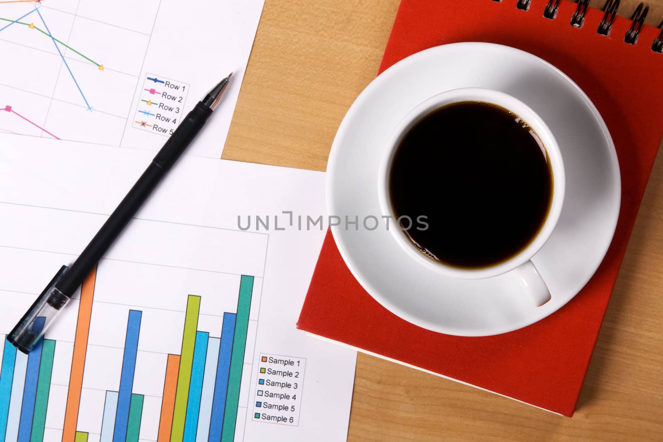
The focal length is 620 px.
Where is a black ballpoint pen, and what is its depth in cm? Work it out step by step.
Pixel: (112, 226)
Opposite edges: (16, 347), (229, 75)
Span in pixels = √((229 - 16)² + (347 - 75)²) = 345 px
Physical span ≈ 17.0 cm
Distance = focal length · physical span / span in pixels = 620 · 17.0 / 345 = 30.6 cm
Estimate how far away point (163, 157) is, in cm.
30.2
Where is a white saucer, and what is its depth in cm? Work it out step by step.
Pixel: (498, 291)
Opposite edges: (343, 255), (605, 126)
Span in pixels = √((605 - 343)² + (255 - 126)²) = 292 px
Physical span ≈ 12.8 cm
Distance = focal length · physical span / span in pixels = 620 · 12.8 / 292 = 27.2 cm
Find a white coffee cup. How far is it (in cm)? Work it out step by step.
Pixel: (525, 254)
Opposite edges: (437, 95), (537, 304)
Span in pixels = √((537 - 437)² + (304 - 95)²) = 232 px
Physical span ≈ 9.2 cm
Distance = focal length · physical span / span in pixels = 620 · 9.2 / 232 = 24.6 cm
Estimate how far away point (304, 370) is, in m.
0.305
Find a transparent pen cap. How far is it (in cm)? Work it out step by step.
Pixel: (39, 316)
Opposite edges: (17, 348), (68, 268)
Span in pixels = √((68 - 17)² + (348 - 268)²) = 95 px
Physical span ≈ 4.7 cm
Distance = focal length · physical span / span in pixels = 620 · 4.7 / 95 = 30.7 cm
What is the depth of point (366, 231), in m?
0.277
